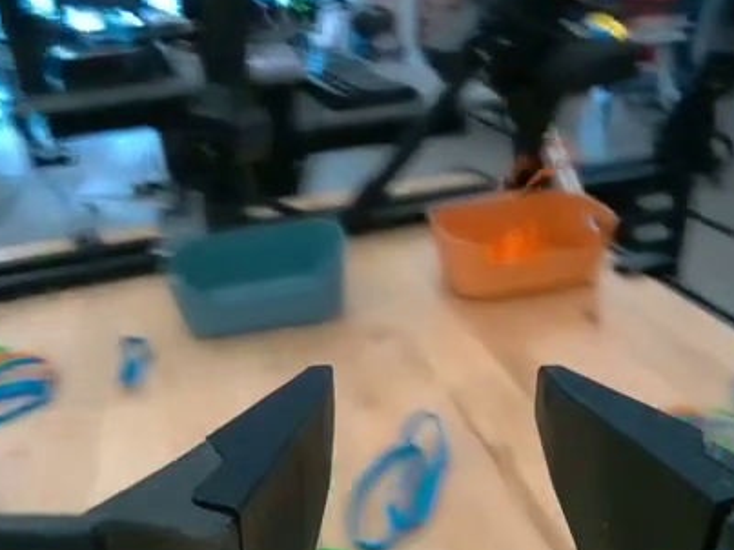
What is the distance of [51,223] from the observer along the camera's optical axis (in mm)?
3502

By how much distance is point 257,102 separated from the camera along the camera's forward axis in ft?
2.02

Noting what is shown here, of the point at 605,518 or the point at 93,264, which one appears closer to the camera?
the point at 605,518

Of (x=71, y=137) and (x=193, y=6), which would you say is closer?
(x=193, y=6)

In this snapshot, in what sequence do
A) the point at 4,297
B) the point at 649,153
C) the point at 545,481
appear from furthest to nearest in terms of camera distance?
the point at 649,153 > the point at 4,297 > the point at 545,481

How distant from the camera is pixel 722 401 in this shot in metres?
0.37

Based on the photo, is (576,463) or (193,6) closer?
(576,463)

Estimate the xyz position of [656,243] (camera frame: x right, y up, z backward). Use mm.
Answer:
(387, 42, -776)

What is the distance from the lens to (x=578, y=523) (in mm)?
88

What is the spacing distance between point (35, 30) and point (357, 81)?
0.51 m

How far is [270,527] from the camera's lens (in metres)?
0.07

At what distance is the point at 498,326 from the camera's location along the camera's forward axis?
0.47 m

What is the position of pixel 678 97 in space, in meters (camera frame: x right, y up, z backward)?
(0.400, 0.228, -0.750)

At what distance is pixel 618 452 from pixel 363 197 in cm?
61.2

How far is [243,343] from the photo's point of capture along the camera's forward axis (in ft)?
1.62

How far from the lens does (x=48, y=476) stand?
0.37m

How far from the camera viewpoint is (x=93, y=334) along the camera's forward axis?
1.742 ft

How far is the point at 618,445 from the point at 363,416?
32.4cm

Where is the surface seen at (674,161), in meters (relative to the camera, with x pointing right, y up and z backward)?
(0.404, 0.149, -0.765)

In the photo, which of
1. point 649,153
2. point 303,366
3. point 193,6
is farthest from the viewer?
point 649,153

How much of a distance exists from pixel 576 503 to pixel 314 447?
41 mm

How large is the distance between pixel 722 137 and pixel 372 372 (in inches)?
24.83

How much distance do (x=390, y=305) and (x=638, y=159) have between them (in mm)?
465
